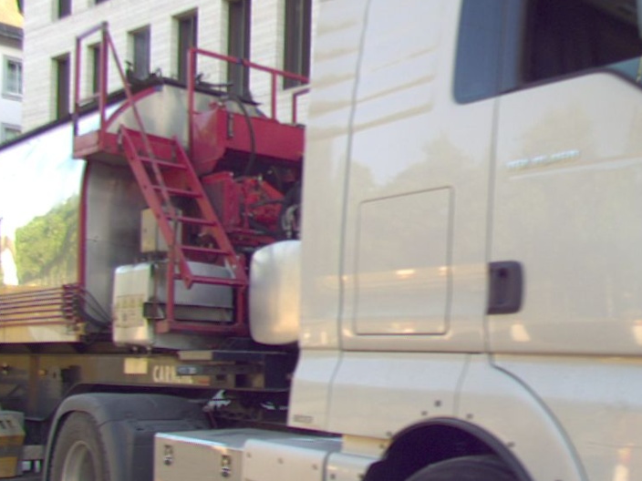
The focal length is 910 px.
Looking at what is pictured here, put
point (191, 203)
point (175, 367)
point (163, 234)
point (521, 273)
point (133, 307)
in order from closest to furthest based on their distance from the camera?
point (521, 273) < point (175, 367) < point (133, 307) < point (163, 234) < point (191, 203)

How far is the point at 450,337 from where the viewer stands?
3.34m

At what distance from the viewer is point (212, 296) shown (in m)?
6.21

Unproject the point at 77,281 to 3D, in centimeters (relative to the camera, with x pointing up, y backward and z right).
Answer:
(-29, -684, -166)

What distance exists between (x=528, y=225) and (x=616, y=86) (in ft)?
1.78

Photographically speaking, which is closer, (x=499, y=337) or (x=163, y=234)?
(x=499, y=337)

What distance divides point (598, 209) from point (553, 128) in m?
0.37

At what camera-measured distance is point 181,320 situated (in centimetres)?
604

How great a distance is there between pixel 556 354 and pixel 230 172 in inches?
178

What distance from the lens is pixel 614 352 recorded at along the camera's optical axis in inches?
109

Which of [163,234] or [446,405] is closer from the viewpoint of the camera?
[446,405]

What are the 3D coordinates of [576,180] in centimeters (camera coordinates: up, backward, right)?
(20, -291, 83)

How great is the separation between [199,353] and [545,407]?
11.5 ft

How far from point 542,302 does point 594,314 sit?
231mm

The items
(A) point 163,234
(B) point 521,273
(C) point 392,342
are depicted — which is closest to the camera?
(B) point 521,273

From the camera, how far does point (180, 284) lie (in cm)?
602

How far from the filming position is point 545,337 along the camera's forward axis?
295 cm

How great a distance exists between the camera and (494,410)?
3061 mm

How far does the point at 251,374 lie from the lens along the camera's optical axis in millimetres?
5654

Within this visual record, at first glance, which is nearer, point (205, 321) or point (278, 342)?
point (278, 342)

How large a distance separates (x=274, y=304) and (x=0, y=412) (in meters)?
3.89

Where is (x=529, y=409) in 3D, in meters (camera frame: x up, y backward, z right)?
(-0.54, -2.93, 0.69)

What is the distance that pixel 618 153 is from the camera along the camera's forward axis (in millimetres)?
2769
